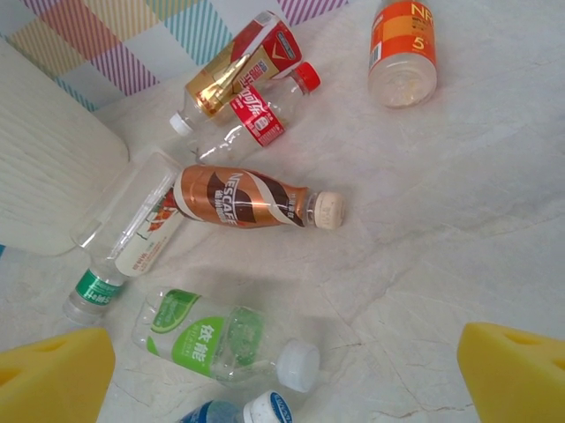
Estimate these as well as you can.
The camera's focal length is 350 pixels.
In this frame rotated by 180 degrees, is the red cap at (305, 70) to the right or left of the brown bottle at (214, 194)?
Left.
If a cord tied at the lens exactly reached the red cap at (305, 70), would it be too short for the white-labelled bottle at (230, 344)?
No.
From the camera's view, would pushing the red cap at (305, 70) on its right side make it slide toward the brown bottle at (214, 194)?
Yes.
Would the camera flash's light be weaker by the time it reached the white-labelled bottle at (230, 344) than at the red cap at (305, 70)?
No.
